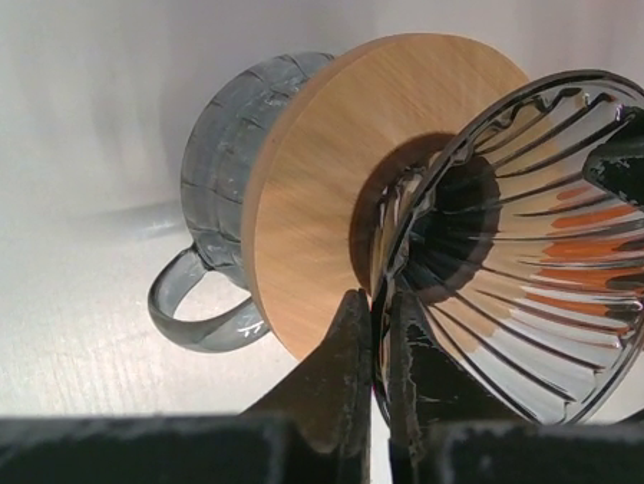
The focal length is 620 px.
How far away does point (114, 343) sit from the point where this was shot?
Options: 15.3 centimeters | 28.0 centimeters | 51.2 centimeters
28.0 centimeters
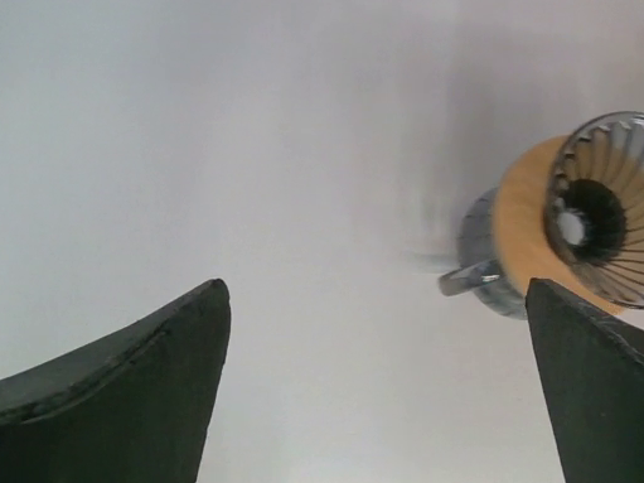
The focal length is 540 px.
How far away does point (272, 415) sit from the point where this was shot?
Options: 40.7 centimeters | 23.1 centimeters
40.7 centimeters
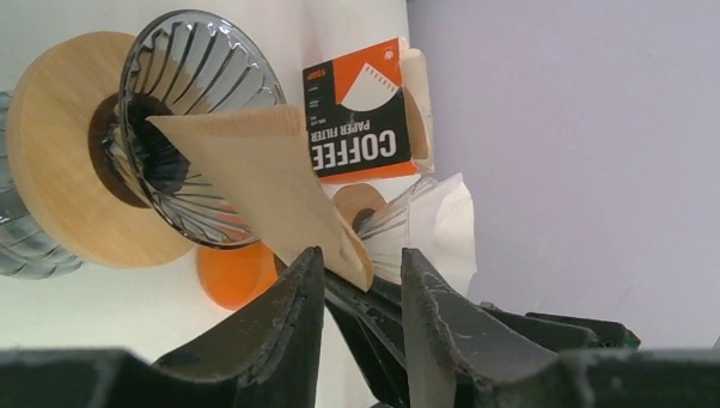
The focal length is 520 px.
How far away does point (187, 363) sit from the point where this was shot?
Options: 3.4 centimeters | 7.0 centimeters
7.0 centimeters
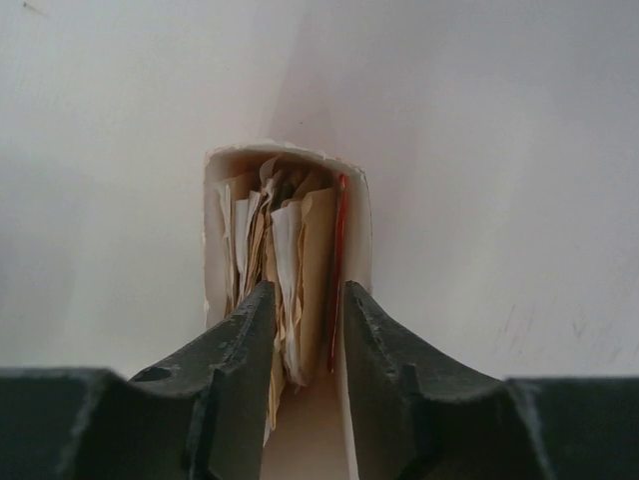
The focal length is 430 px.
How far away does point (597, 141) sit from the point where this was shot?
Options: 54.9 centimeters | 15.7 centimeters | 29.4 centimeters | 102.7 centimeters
29.4 centimeters
